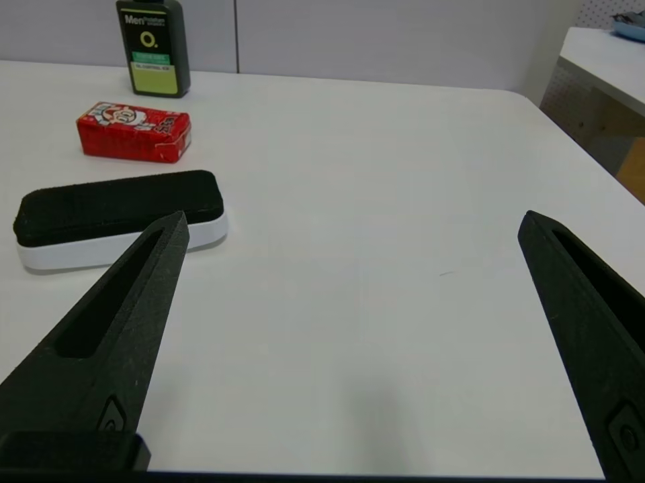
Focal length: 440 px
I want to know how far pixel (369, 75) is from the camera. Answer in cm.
The camera is 61.2 cm from pixel (369, 75).
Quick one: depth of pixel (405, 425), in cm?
Around 20.3 cm.
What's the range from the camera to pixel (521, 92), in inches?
The camera is 24.9 in from pixel (521, 92).
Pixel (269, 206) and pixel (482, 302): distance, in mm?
Somewhere around 174 mm.
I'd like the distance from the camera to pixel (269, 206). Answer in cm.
Roughly 34.7 cm from the viewpoint.
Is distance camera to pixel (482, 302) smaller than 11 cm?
no
